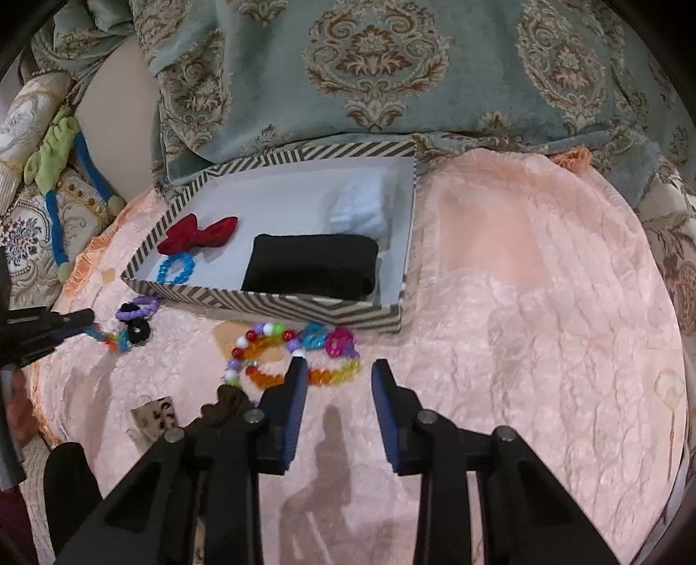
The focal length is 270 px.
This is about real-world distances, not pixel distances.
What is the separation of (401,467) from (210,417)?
0.402 ft

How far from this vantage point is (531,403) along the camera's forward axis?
11.8cm

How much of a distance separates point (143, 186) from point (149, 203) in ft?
0.730

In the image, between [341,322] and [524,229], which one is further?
[524,229]

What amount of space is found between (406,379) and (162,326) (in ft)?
0.761

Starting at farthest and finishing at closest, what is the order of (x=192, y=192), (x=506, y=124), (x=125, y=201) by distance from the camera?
(x=125, y=201), (x=192, y=192), (x=506, y=124)

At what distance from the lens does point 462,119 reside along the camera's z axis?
0.263 metres

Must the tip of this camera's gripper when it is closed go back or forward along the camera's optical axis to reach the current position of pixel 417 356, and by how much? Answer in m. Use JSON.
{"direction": "forward", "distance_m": 0.031}

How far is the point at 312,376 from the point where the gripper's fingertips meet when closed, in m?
0.040

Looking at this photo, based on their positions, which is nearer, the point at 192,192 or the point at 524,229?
the point at 524,229

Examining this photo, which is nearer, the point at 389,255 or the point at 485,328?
the point at 485,328

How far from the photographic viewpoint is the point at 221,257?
0.267 meters

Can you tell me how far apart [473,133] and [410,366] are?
31.2cm

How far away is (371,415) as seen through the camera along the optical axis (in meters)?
0.143

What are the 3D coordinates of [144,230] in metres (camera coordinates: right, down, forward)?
(-0.354, -0.123, 0.387)

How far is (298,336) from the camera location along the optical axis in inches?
7.31

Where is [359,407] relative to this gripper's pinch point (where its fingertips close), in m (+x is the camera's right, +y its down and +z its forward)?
(0.012, 0.029, 0.019)

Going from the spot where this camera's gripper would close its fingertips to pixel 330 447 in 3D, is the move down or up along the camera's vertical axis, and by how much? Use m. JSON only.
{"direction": "down", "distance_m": 0.050}

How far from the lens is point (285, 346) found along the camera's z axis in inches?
7.32

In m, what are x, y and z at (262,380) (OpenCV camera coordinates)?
(-0.050, 0.056, 0.169)

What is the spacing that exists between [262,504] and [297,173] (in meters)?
0.354

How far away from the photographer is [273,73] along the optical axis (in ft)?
0.949

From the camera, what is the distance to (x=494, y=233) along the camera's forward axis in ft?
0.663

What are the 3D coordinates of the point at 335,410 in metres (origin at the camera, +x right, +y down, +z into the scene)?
(0.000, 0.068, 0.150)

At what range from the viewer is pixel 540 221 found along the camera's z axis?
0.201 m

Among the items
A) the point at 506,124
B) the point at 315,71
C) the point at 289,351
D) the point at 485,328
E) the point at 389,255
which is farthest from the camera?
the point at 315,71

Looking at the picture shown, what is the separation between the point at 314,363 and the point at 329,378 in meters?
0.018
